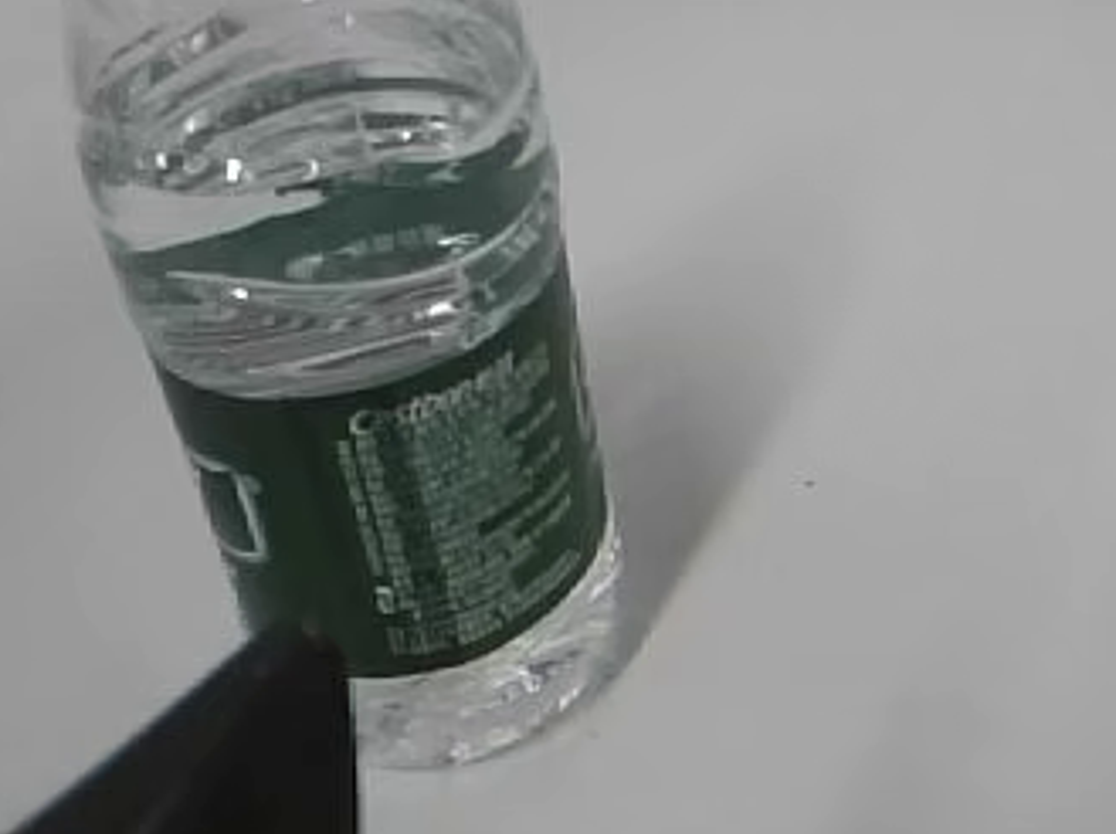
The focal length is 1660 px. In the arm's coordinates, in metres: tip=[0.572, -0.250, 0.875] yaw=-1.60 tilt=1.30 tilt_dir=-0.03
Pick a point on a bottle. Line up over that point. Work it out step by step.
Bottle: pixel (351, 381)
Going straight down, the gripper lands: below the picture
Gap right in the picture ≈ -0.052 m
Gap up in the picture ≈ 0.082 m
Picture right, in the arm's axes = (cos(yaw), sin(yaw)) = (cos(-1.60), sin(-1.60)) = (-0.029, -1.000)
Picture up, in the arm's axes = (-sin(yaw), cos(yaw)) = (1.000, -0.029)
Move = gap right · picture right + gap up · picture up = -0.052 · (-0.029, -1.000) + 0.082 · (1.000, -0.029) = (0.084, 0.050) m
New position = tip + move = (0.572, -0.250) + (0.084, 0.050) = (0.656, -0.200) m
Length of the move = √(0.084² + 0.050²) = 0.098 m
Lined up to begin with (within 0.02 m)? 0.098 ≥ 0.02, so no
